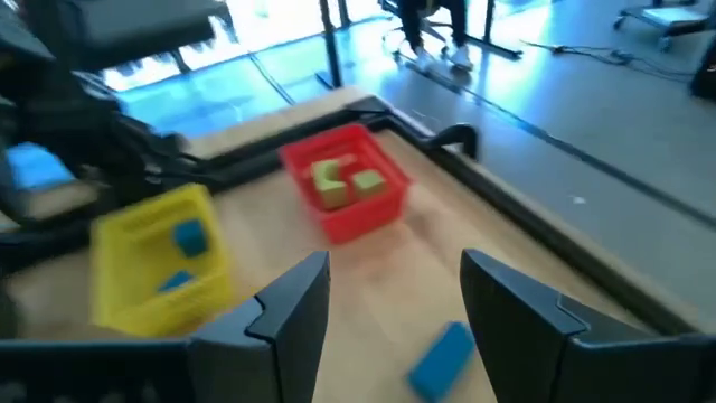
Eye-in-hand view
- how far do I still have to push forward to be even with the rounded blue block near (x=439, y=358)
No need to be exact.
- 12 cm
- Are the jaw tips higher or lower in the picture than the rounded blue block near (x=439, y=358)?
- higher
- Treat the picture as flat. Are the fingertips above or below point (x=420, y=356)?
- above
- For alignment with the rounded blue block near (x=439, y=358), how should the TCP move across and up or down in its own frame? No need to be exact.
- right by 5 cm, then down by 15 cm
